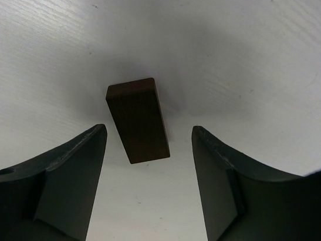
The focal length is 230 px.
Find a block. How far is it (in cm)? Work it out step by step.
Location: (137, 120)
Edge pixels: (116, 126), (162, 116)
Apparent size = √((162 − 116)² + (126 − 116)²) = 47 px
Actual size ≈ 3.0 cm
Depth = focal length × actual size / apparent size = 230 × 3.0 / 47 = 14.7 cm
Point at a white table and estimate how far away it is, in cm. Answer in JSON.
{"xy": [254, 29], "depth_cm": 13.0}
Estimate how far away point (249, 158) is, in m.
0.09
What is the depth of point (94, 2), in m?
0.12
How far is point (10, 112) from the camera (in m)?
0.15
